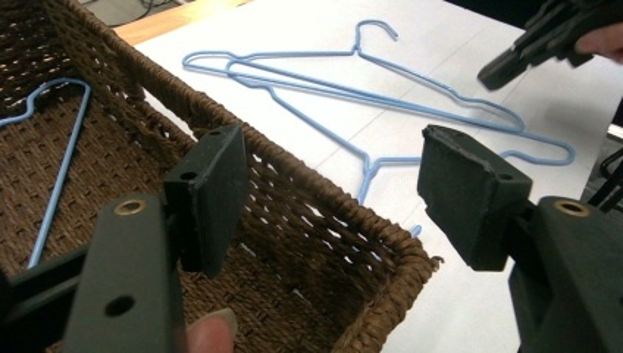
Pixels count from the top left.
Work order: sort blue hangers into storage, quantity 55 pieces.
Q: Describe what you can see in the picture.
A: A gripper with dark jaws is at the rim of a brown wicker basket holding a blue hanger, while more blue hangers lie on a white surface next to it and another dark gripper-like tool shows at the upper right.
Q: Need depth of the brown wicker basket seen at (147,81) from the camera.
A: Estimated at 20.6 cm.
Q: Need to know the nearer one: pixel (343,152) or pixel (453,309).
A: Pixel (453,309), it seems.
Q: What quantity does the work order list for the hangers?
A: The work order lists 55 pieces.
Q: I need to know which is nearer the camera, pixel (156,224) or pixel (162,18).
A: Pixel (156,224) is closer.
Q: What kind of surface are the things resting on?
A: They are on a flat white surface, like a tabletop.
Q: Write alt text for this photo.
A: Black gripper jaws reach over the edge of a brown woven basket, with blue hangers in and beside it.
Q: I want to know how far pixel (137,15) is from the camera.
A: Its depth is about 172.4 cm.
